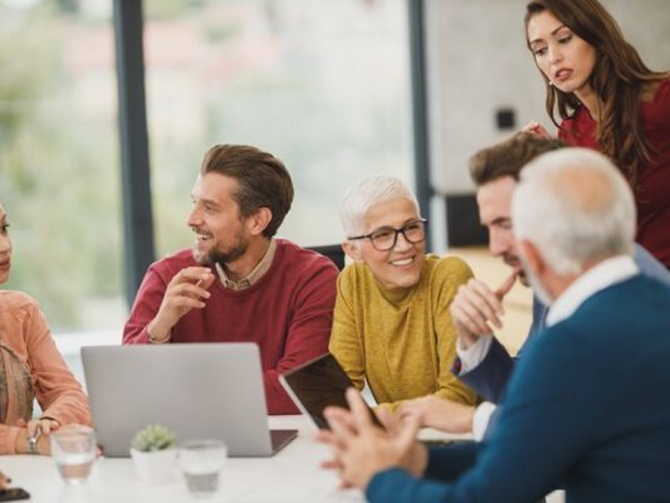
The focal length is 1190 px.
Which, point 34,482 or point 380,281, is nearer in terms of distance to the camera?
point 34,482

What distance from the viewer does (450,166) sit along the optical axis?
5974 millimetres

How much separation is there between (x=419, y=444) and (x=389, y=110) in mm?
4329

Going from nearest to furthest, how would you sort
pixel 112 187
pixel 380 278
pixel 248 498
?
pixel 248 498, pixel 380 278, pixel 112 187

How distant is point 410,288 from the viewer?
9.08 ft

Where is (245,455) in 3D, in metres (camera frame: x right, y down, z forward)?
(-0.17, 0.38, 2.21)

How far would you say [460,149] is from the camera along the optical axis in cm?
597

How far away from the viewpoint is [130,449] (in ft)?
7.32

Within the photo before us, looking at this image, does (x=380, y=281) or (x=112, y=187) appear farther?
(x=112, y=187)

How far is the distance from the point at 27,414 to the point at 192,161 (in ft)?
9.41

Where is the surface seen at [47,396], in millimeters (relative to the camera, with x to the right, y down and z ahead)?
(-660, 333, 2714)

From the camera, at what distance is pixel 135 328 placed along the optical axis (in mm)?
2990

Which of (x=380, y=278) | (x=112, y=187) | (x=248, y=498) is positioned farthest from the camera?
(x=112, y=187)

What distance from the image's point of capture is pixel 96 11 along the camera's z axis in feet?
17.1

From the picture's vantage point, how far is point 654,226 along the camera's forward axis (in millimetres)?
3067

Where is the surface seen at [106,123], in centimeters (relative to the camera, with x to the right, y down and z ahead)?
(-102, -57, 527)

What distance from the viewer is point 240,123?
5.63m

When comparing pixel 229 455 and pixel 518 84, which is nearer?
pixel 229 455

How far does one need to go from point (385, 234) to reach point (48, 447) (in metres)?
0.88

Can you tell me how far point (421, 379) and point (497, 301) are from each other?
537mm

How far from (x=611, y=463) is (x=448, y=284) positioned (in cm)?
106

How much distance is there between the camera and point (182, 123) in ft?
17.8

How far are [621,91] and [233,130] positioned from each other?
9.48 feet
